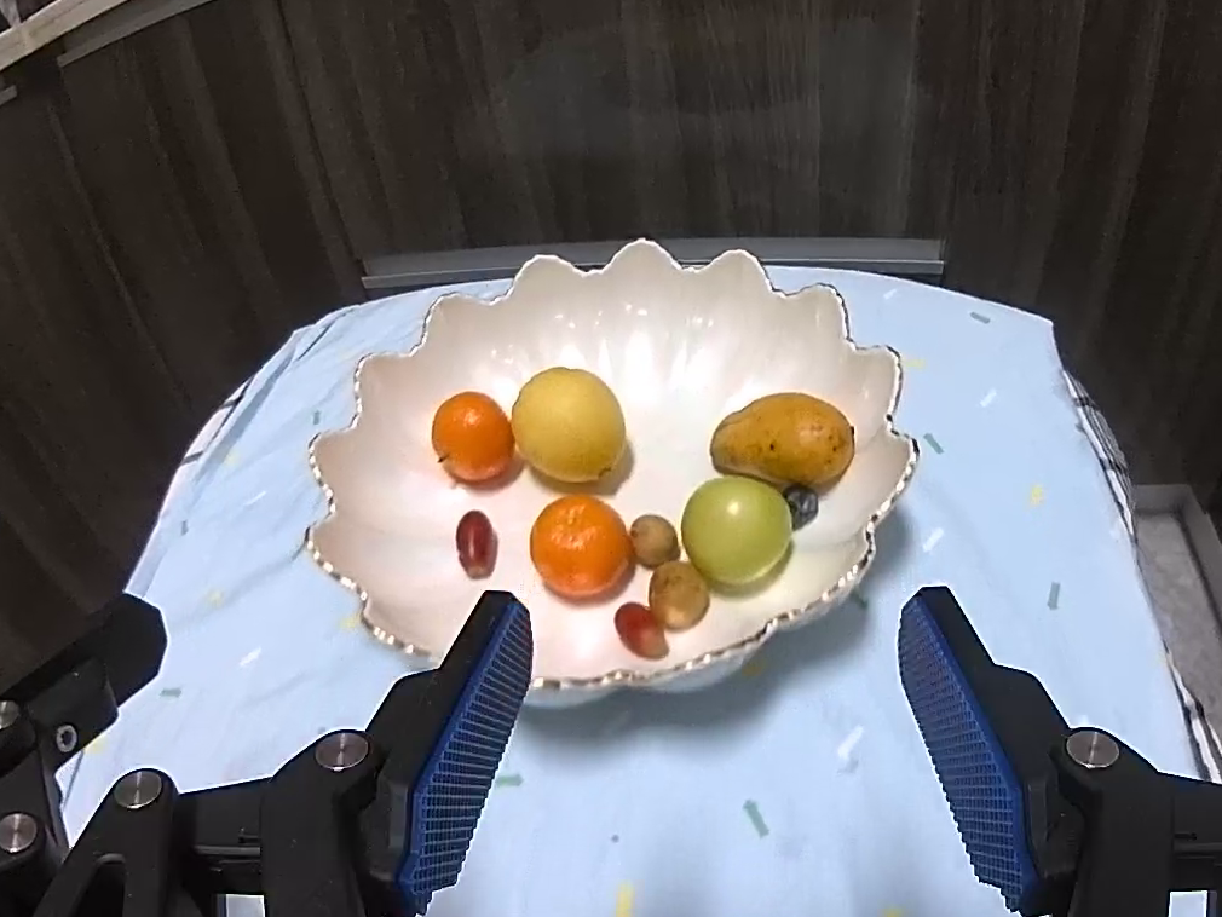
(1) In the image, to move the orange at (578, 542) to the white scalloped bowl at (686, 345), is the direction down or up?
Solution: up
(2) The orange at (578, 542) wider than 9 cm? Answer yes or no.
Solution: No
